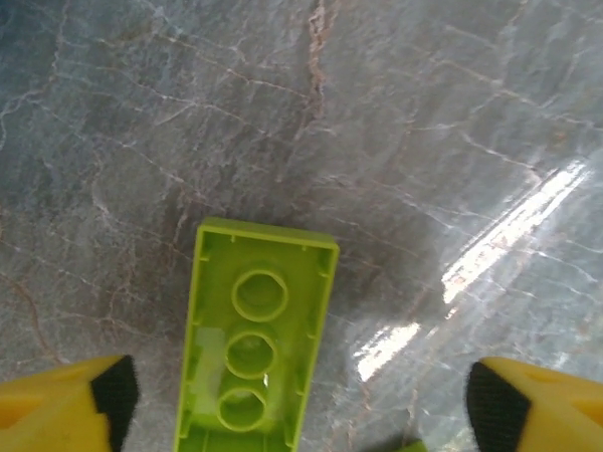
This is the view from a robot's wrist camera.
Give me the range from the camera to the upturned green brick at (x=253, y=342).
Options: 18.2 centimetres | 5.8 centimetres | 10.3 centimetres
10.3 centimetres
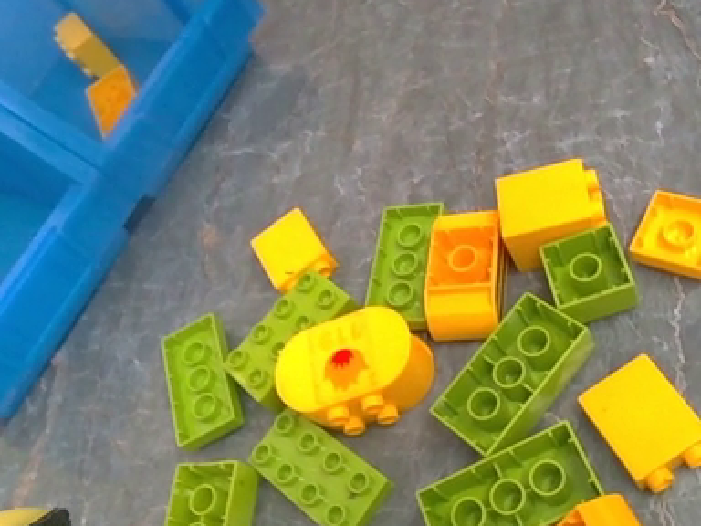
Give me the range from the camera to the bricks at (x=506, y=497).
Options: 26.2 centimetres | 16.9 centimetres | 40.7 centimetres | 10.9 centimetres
26.2 centimetres
